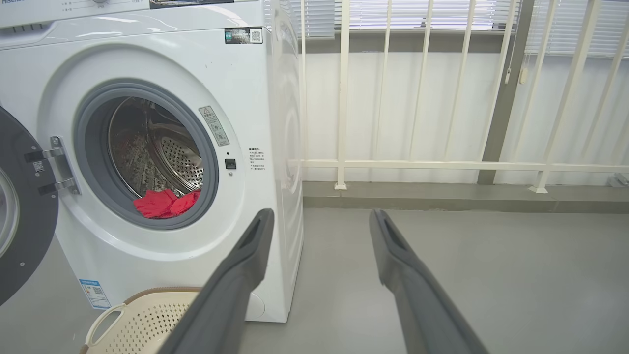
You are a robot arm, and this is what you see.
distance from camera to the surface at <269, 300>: 0.578 m
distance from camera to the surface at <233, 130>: 0.464 m
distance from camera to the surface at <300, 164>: 0.771 m
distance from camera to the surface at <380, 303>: 0.674 m
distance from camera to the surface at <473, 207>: 1.159 m
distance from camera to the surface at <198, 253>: 0.557 m
